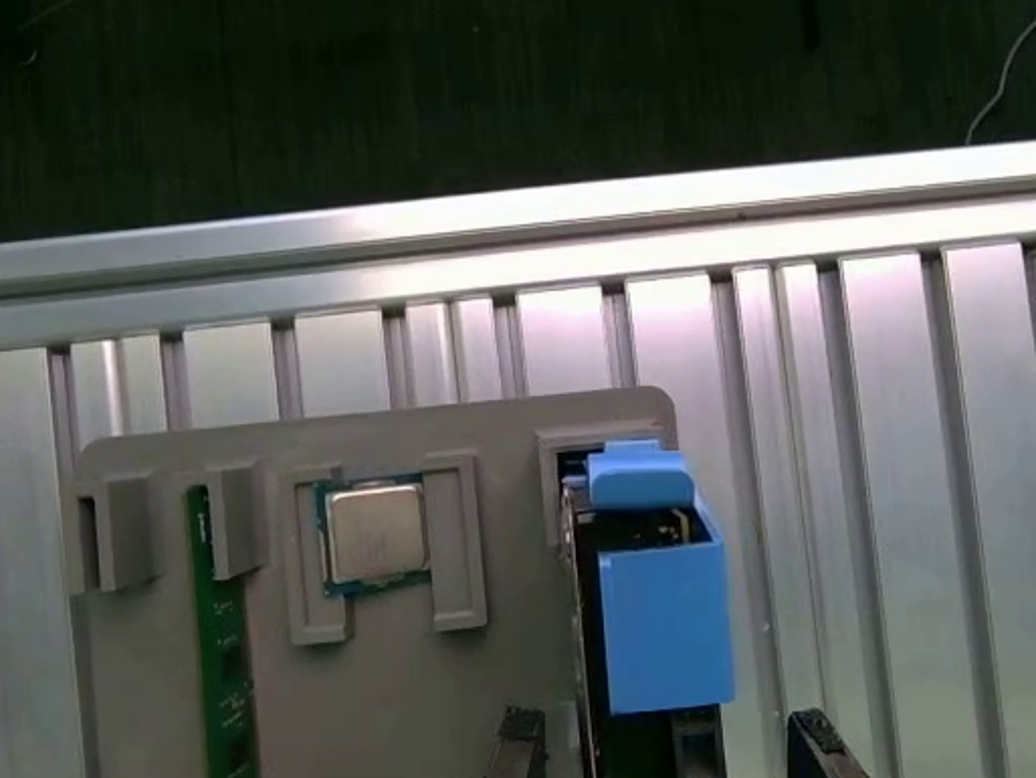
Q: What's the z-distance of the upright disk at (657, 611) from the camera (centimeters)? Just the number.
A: 12.8
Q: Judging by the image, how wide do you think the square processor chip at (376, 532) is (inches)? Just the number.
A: 1.3
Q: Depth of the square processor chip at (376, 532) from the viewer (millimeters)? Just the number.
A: 266
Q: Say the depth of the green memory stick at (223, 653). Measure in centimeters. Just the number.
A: 25.5
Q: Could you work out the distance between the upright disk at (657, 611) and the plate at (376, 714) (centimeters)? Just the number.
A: 18.5
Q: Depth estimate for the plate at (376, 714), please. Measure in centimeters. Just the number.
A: 27.3
